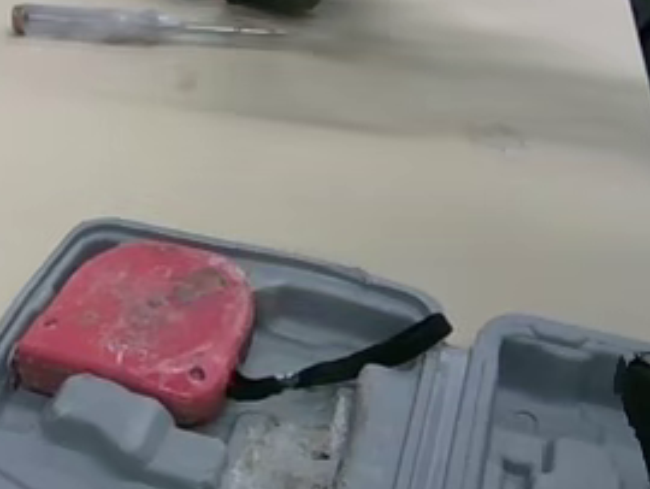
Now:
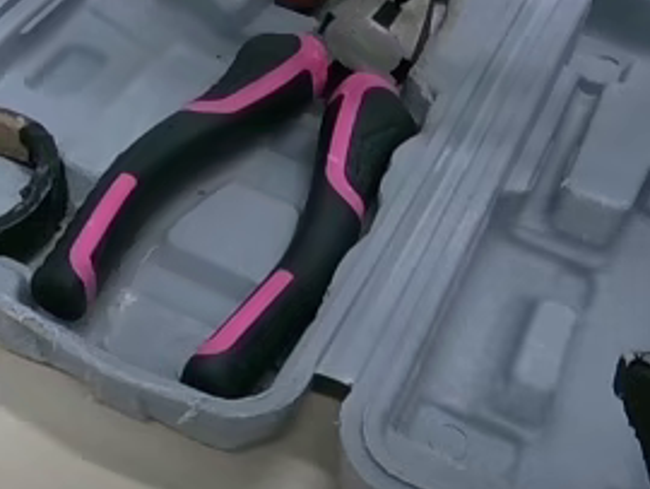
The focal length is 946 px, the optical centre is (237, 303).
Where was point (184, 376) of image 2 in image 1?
out of view
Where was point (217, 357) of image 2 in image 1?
out of view
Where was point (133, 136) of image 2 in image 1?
out of view
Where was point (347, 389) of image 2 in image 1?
out of view
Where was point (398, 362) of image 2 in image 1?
out of view
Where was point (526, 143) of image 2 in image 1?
out of view
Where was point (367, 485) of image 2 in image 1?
out of view
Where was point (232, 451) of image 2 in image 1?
out of view
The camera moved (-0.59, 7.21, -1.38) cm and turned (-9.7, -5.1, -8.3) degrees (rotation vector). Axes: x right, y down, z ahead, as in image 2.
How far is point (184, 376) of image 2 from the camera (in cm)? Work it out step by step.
Match in image 1: out of view, so can't triangulate
Estimated depth ≈ 18.1 cm
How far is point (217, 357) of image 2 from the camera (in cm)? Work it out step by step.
Match in image 1: out of view, so can't triangulate
Estimated depth ≈ 17.8 cm
